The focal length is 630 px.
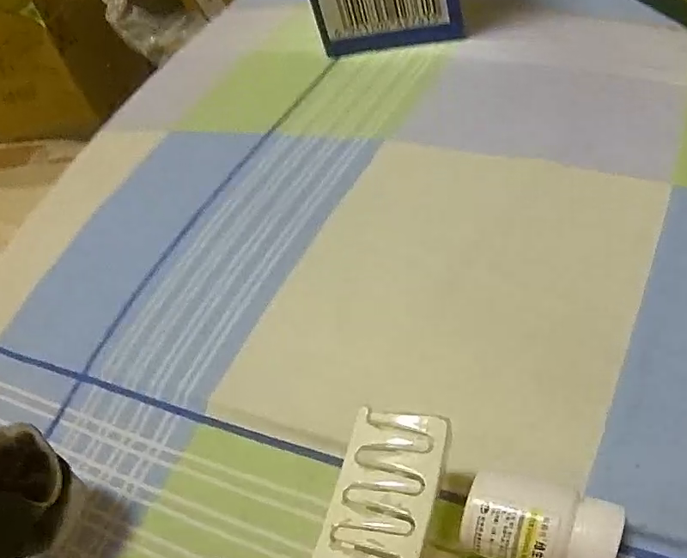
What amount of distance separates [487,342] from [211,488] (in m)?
0.12

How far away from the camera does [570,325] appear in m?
0.24

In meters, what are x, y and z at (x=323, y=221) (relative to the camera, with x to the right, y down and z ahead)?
(-0.009, -0.027, 0.307)

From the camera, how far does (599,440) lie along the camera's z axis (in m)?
0.20

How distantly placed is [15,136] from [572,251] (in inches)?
45.00

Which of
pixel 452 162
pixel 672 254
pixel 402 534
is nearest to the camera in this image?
pixel 402 534

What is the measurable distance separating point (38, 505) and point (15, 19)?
96.3cm

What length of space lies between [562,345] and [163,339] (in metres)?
0.17

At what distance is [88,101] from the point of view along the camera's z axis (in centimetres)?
101.1

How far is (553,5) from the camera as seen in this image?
414mm

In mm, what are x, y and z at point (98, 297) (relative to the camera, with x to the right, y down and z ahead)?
(-124, 6, 313)

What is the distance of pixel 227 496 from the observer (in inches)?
8.74

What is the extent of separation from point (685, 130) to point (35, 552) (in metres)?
0.35

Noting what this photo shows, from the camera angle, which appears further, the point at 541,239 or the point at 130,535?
the point at 541,239

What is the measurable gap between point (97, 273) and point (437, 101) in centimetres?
20.6

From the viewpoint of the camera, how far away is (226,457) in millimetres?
233

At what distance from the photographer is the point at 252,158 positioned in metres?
0.36

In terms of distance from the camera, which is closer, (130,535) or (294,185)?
(130,535)

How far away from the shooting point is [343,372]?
247mm

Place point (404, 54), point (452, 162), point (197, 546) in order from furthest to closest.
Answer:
point (404, 54) > point (452, 162) > point (197, 546)

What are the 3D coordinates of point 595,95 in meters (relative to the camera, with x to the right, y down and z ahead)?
(0.137, -0.108, 0.332)

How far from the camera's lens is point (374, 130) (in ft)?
1.14

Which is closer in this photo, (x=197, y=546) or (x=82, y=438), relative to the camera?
(x=197, y=546)
